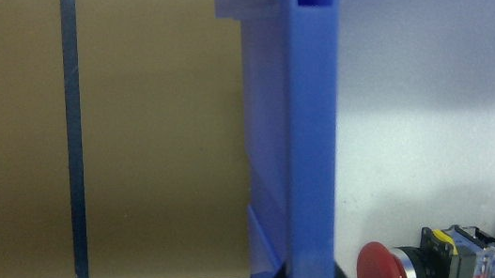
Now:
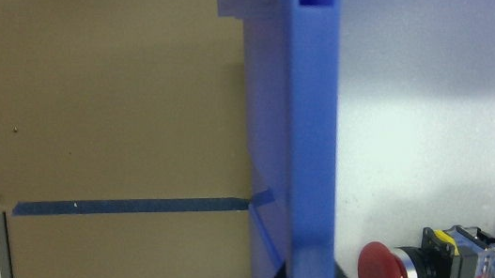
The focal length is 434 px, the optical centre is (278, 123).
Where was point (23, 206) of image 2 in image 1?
out of view
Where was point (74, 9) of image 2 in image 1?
out of view
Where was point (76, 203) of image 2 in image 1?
out of view
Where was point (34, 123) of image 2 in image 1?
out of view
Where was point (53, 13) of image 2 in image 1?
out of view
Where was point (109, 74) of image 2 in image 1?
out of view
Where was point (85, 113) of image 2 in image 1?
out of view
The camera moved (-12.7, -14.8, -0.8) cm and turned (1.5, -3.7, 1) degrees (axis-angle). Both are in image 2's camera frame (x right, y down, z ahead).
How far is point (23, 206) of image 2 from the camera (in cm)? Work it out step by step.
Match in image 1: out of view, so can't triangulate
Estimated depth ≈ 30.2 cm
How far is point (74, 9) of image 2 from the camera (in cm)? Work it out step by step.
Match in image 1: out of view, so can't triangulate
Estimated depth ≈ 28.4 cm
